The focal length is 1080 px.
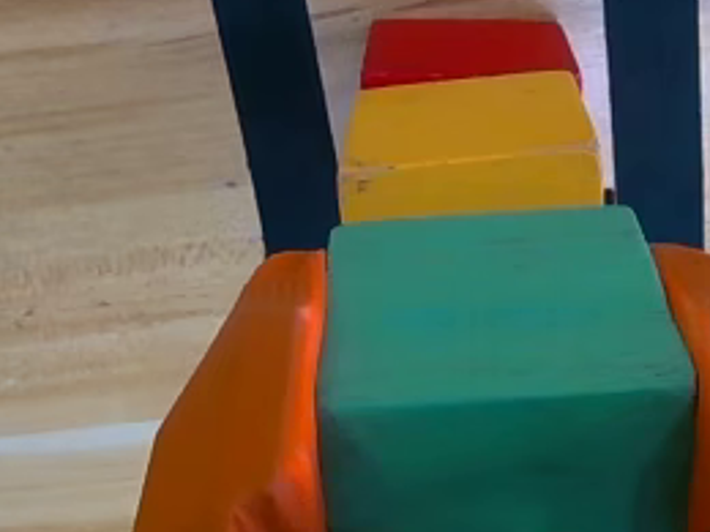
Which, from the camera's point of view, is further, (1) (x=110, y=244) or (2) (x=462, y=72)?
(1) (x=110, y=244)

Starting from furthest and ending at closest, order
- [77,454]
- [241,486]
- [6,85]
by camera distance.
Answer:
[77,454]
[6,85]
[241,486]

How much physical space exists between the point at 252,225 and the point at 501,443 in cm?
14.3

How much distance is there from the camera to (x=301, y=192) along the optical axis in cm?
24.5

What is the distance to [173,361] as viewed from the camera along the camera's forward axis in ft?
0.877

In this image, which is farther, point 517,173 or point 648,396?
point 517,173

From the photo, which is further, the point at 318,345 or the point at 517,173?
the point at 517,173

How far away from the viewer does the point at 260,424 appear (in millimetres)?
107

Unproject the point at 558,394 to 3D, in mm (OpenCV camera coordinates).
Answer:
(21, 13, 112)

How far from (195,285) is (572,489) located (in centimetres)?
15.4

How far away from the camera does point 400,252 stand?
0.132 m

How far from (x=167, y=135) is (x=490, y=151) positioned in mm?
110

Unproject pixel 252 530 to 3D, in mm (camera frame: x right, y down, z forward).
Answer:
(-9, 24, 98)

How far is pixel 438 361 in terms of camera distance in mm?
117

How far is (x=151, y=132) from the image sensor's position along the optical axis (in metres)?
0.241

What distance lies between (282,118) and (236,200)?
0.075ft

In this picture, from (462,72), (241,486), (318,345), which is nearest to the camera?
(241,486)

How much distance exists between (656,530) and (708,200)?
135 millimetres

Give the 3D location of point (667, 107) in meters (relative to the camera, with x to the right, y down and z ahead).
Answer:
(0.068, -0.035, 0.231)

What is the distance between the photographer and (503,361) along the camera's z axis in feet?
0.381

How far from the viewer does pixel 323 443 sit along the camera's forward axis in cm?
11.5

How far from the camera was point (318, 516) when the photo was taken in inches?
4.21

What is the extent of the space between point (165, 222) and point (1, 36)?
0.176ft
